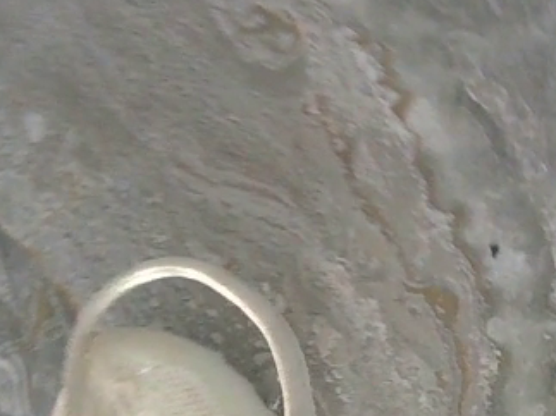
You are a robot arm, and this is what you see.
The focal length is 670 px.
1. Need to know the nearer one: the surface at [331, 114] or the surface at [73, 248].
The surface at [331, 114]
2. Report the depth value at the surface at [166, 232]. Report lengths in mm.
207 mm
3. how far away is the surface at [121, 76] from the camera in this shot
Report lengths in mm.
216 mm
